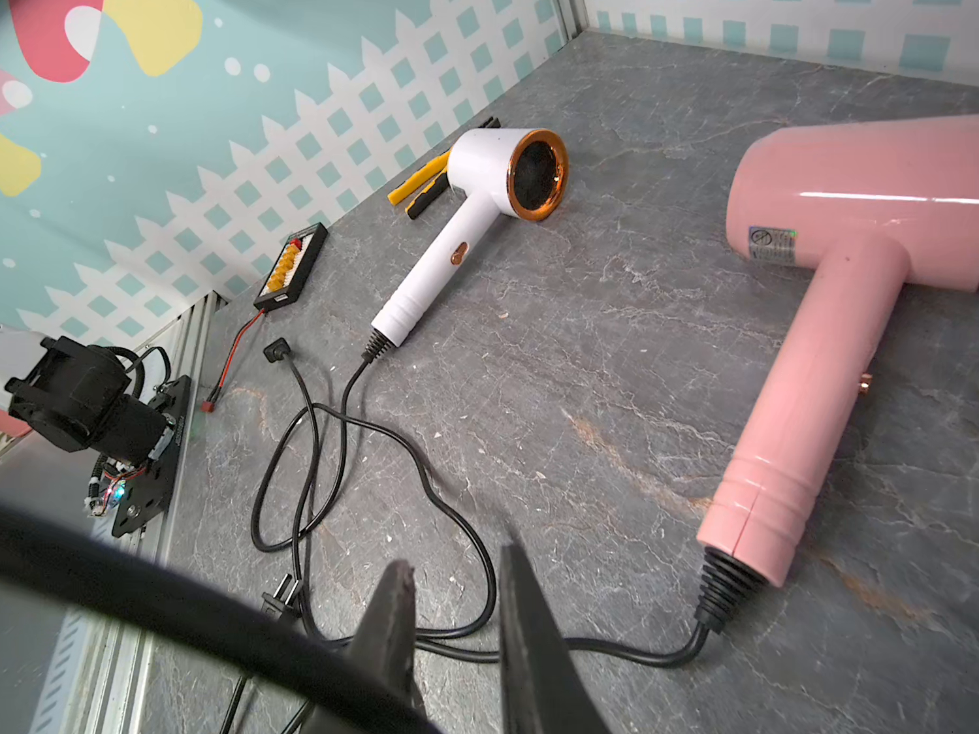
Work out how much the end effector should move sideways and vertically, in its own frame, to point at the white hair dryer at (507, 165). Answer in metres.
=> Aligning the claw with the white hair dryer at (507, 165) in the gripper frame takes 0.049 m right and 0.047 m up.
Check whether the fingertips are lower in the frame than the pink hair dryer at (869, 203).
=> Yes.
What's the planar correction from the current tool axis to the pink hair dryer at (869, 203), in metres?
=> The in-plane displacement from the gripper axis to the pink hair dryer at (869, 203) amounts to 0.204 m right and 0.050 m up.
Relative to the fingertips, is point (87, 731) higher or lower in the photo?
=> In the photo, point (87, 731) appears lower than the fingertips.
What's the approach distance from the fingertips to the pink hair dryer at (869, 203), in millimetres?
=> Roughly 159 mm ahead of the tips.
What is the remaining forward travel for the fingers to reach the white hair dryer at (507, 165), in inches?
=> 13.7 in more.
